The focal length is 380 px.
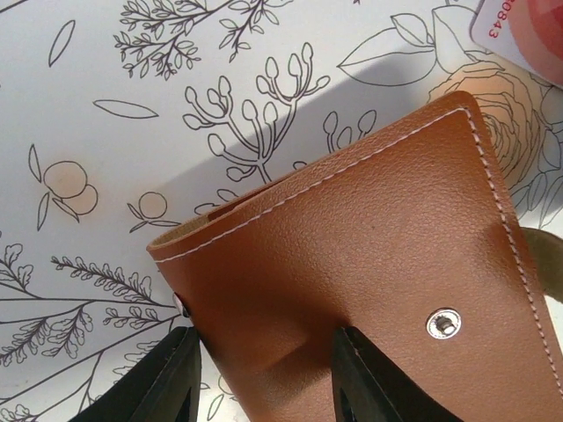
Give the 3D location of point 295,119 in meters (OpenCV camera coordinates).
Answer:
(0.003, -0.023, 0.094)

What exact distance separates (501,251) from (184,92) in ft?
0.276

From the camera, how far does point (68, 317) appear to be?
0.093m

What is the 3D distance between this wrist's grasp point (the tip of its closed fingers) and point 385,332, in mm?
30

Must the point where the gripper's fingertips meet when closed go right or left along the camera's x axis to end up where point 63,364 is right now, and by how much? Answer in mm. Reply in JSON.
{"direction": "left", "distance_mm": 53}

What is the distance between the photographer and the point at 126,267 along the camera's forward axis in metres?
0.093

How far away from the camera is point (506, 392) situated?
0.346ft

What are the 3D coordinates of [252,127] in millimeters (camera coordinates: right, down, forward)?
(-7, -20, 92)

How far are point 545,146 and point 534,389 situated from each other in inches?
2.65

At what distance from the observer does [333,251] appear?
0.088m

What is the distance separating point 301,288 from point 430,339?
3.7cm

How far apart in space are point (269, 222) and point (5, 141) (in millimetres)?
61

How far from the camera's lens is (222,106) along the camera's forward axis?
0.089 meters

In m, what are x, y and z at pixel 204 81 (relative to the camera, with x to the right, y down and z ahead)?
(-0.018, -0.030, 0.087)

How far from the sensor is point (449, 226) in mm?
91

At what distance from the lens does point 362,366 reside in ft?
0.233

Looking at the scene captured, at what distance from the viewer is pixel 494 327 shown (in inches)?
3.91

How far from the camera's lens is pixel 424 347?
0.322ft

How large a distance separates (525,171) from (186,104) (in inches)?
3.77

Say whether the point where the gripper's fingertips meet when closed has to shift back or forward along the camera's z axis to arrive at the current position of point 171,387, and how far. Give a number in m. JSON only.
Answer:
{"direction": "back", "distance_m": 0.024}

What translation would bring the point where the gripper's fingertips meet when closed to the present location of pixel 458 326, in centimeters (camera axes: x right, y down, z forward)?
(4.8, -0.5, 0.3)
